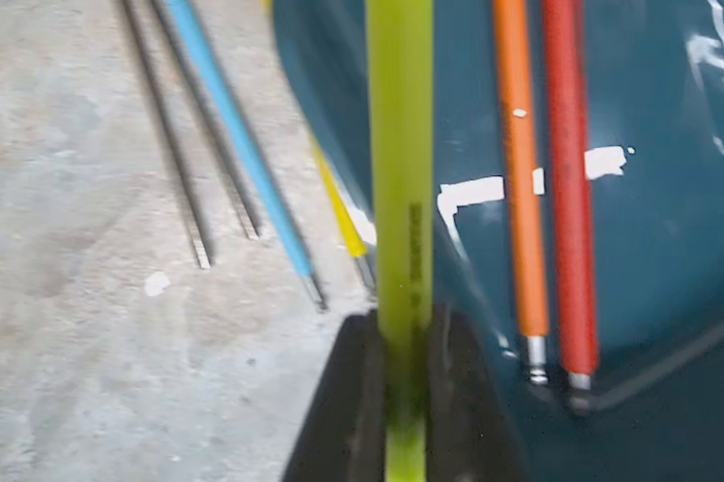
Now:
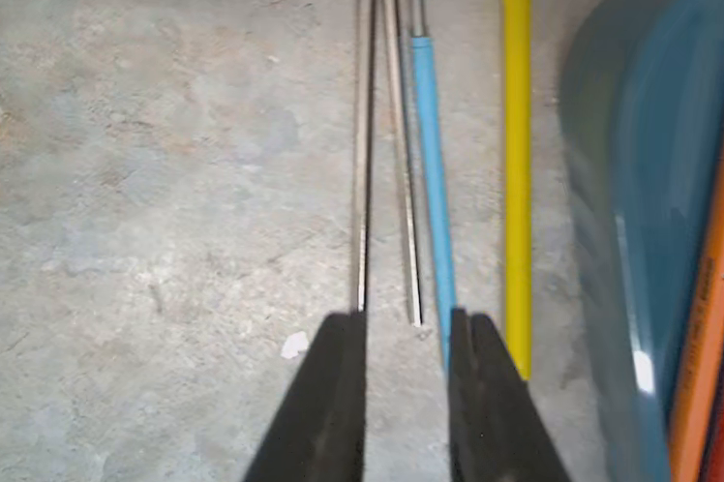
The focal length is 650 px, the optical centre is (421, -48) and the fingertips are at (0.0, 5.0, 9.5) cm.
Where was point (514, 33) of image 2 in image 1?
out of view
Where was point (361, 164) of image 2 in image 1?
[159, 120]
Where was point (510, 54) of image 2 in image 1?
out of view
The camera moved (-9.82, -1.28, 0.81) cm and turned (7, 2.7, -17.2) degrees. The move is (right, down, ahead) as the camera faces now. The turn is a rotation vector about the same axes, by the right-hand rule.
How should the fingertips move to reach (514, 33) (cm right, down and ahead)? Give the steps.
Match in image 1: out of view, so can't triangulate
Estimated depth ≈ 20.8 cm
Right of the camera ≈ 3.0 cm
Down from the camera ≈ 2.4 cm
Offset = (right, down, depth) - fingertips = (3.0, 2.4, 20.8) - (0.0, 5.0, 9.5) = (3.0, -2.6, 11.3) cm
Between the fingers? no
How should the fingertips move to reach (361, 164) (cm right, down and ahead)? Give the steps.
Match in image 1: (159, 120)
Lens distortion: small
Corrected for the turn = (159, 120) rotated by (-7, -2.7, 17.2) degrees = (61, 115)
Parallax in x = 61 - 361 = -300 px
Pixels from centre = 61 - 421 = -360 px
Depth = (focal length × move right - pixels from centre × move ahead) / parallax = (650 × (-9.82) - (-360) × 0.81) / (-300) = (-6383 - (-291.6)) / (-300) = -6091.4 / (-300) = 20.3 cm
Right of the camera ≈ -1.9 cm
Down from the camera ≈ 6.2 cm
Offset = (right, down, depth) - fingertips = (-1.9, 6.2, 20.3) - (0.0, 5.0, 9.5) = (-1.9, 1.2, 10.8) cm
Between the fingers? no
